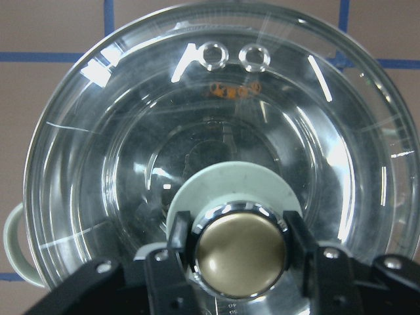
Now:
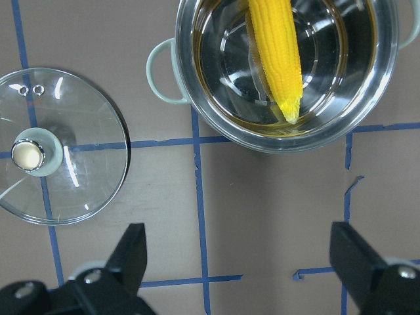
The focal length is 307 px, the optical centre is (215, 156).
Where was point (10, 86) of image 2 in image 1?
out of view
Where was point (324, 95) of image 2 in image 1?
hidden
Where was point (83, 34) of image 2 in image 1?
out of view
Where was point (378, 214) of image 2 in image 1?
out of view
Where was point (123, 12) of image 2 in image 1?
[22, 97]
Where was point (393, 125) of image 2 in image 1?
hidden
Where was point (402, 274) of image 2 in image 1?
on the gripper
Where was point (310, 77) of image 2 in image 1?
hidden
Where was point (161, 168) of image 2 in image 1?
hidden
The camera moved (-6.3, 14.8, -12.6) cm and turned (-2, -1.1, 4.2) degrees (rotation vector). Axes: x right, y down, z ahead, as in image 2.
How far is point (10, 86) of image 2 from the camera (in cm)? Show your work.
In image 1: out of view, so can't triangulate
Depth by eye: about 44.9 cm
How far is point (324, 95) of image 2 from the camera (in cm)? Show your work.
In image 1: hidden, so can't triangulate
Depth by eye: about 39.5 cm
